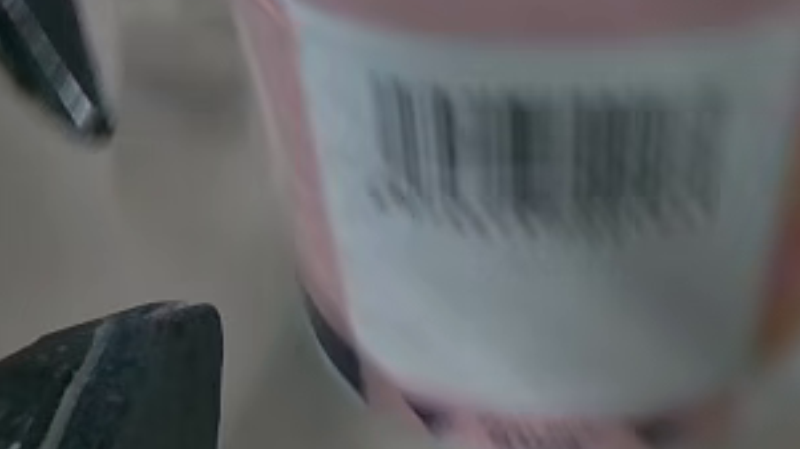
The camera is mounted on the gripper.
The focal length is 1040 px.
How long is the barcode at its longest point? -> I make the barcode about 2.6cm.
Give the depth of the barcode relative to the camera. -> Approximately 7.6cm.
